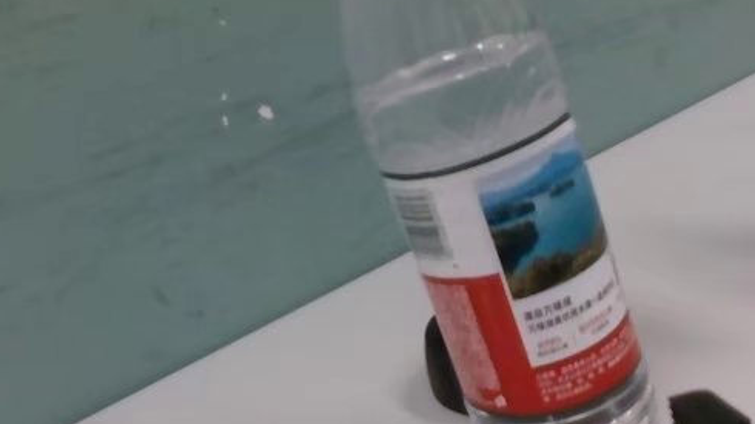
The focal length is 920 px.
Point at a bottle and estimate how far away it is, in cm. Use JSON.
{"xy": [467, 124], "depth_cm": 27.2}
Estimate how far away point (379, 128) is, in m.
0.290
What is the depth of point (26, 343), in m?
0.535
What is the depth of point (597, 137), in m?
0.662
